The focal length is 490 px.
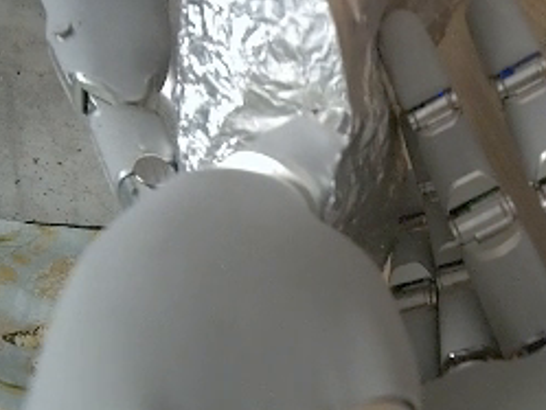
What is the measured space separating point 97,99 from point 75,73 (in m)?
0.010

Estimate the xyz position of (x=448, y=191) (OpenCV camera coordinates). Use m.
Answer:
(0.037, -0.003, 0.098)

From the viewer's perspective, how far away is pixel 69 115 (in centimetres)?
89.4

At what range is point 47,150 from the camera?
3.063ft

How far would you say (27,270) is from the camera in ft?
2.505

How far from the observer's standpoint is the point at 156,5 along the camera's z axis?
0.733 feet

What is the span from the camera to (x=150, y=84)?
0.199 m

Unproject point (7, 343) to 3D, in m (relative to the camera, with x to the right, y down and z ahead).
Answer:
(-0.295, 0.152, 0.664)

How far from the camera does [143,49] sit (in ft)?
0.671

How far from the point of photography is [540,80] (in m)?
0.101

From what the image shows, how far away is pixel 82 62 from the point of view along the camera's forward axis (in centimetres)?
19.9

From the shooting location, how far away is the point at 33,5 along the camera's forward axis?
0.804 meters

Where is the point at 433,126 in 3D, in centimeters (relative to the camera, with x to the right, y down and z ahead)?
(3.5, -1.6, 10.2)
